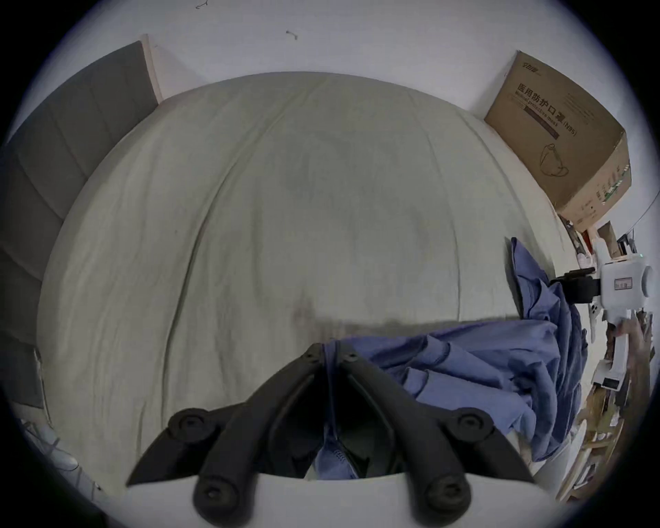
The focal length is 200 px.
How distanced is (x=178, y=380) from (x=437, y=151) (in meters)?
0.47

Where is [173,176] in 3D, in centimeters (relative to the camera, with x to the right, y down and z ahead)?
(-22.0, -12.4, 19.6)

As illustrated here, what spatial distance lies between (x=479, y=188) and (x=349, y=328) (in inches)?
12.60

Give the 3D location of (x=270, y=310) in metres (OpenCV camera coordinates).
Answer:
(-0.046, 0.035, 0.144)

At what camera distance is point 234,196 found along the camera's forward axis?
18.7 centimetres

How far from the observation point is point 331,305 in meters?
0.15

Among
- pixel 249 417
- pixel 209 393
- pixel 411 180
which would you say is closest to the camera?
pixel 249 417

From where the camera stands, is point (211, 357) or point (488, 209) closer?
point (211, 357)

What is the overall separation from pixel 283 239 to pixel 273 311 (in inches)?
2.55

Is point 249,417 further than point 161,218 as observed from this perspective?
No

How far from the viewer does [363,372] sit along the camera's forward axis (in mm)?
76

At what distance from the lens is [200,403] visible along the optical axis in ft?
0.34

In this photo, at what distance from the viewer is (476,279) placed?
177 millimetres

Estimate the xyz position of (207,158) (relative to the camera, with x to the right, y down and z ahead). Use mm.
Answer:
(-172, -148, 213)

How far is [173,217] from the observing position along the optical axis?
169mm

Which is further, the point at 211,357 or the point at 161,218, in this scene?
the point at 161,218

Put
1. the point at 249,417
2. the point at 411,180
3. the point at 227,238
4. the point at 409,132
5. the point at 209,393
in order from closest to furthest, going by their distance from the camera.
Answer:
the point at 249,417 < the point at 209,393 < the point at 227,238 < the point at 411,180 < the point at 409,132

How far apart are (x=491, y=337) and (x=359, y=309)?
5.36 inches

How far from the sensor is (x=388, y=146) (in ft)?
0.85

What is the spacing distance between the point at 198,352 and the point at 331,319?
0.11m

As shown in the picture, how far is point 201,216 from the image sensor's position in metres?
0.17

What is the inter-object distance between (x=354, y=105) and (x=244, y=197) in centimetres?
34.1

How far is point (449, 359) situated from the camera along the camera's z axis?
0.12m
